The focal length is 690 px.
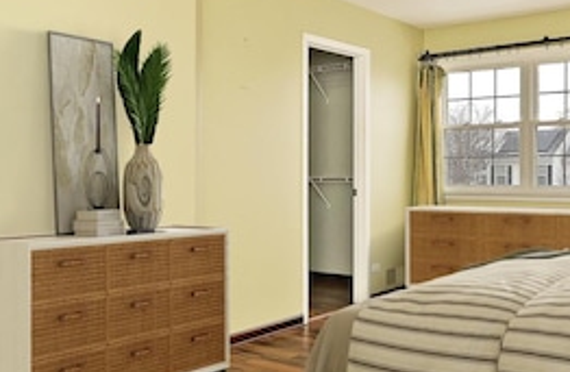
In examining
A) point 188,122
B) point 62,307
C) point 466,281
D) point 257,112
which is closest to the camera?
point 466,281

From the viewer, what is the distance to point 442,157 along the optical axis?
6.17 meters

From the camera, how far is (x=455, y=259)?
5585 millimetres

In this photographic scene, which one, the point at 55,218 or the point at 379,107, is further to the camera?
the point at 379,107

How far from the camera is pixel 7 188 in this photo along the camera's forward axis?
10.5 ft

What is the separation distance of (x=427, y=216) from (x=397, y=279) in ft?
2.38

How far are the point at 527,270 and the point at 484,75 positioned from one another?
3768 mm

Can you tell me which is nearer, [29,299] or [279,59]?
[29,299]

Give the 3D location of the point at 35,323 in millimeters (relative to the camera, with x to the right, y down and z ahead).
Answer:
(-915, 517, 2820)

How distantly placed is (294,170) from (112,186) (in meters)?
1.86

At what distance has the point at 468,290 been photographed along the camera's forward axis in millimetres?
2210

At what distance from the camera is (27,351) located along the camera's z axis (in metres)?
2.81

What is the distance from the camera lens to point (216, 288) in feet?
11.5

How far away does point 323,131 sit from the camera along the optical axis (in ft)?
21.8

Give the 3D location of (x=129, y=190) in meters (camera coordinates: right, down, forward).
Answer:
(-0.68, 0.02, 3.28)

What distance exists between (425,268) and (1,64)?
3.73m

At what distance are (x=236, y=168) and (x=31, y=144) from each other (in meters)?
1.60

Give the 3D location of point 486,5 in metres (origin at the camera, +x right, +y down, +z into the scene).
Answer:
(1.64, -1.46, 5.41)

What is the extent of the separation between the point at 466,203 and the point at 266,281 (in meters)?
2.17

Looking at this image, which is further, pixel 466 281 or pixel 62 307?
pixel 62 307

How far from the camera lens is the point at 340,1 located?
5.48m

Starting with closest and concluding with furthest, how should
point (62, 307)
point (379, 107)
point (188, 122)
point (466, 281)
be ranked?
point (466, 281) → point (62, 307) → point (188, 122) → point (379, 107)

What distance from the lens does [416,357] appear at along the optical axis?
2.05m
